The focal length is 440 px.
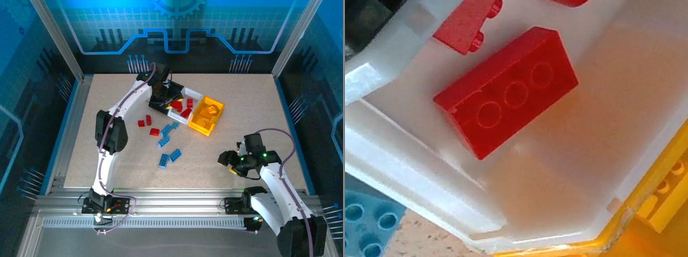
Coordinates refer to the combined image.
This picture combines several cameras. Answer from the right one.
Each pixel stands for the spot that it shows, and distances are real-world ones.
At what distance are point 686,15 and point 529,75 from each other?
0.278 feet

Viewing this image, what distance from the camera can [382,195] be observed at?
19.6 centimetres

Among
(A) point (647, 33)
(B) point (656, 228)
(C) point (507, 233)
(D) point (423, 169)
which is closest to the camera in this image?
(D) point (423, 169)

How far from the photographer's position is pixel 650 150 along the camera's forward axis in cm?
18.5

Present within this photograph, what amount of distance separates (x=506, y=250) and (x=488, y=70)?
8.7 cm

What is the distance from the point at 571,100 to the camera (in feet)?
0.757

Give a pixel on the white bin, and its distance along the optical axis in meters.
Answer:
[347,95], 0.130 meters

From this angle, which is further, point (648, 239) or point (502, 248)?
point (648, 239)

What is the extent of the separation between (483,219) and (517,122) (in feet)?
0.157

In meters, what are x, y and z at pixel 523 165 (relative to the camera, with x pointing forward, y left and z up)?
(0.230, -0.004, -0.020)

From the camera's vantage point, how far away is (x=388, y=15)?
0.115 metres

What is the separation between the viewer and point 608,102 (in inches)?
8.40

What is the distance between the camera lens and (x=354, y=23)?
11.4 cm

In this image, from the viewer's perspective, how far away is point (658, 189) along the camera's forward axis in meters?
0.273

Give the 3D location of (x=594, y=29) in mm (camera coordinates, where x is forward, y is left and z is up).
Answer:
(243, -44, 55)

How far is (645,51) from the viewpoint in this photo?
0.217 metres

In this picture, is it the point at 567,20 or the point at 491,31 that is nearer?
the point at 491,31

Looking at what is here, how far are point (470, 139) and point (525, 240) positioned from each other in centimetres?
5.3
